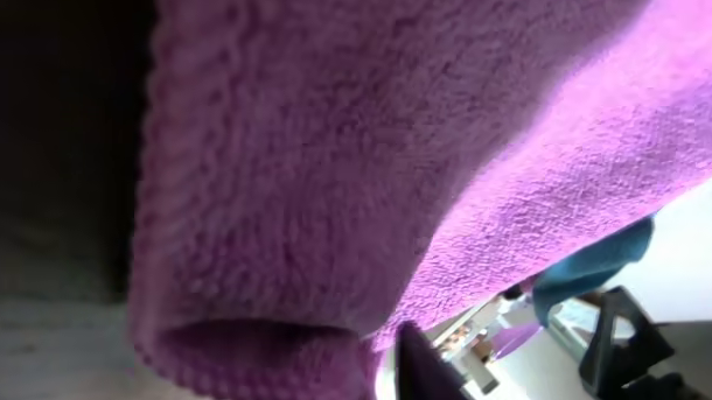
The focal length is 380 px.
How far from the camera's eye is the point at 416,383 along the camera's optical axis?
6.2 cm

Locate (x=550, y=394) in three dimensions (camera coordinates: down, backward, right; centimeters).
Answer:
(131.5, -249.9, 131.0)

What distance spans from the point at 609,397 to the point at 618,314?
0.204ft

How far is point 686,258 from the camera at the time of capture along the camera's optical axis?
77.4 cm

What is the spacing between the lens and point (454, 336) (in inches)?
46.88

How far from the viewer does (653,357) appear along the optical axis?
26.8 cm

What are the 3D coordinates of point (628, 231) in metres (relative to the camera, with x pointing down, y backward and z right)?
(0.031, -0.369, 0.270)

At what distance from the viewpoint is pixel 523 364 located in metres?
2.616

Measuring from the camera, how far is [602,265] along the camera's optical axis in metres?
0.388

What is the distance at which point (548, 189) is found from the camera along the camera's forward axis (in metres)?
0.126

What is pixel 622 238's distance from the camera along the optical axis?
1.220 ft

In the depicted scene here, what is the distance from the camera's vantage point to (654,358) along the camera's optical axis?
26.8 cm

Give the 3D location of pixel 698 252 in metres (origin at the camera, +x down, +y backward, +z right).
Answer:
(0.103, -0.723, 0.670)

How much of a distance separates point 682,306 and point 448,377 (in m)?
1.211
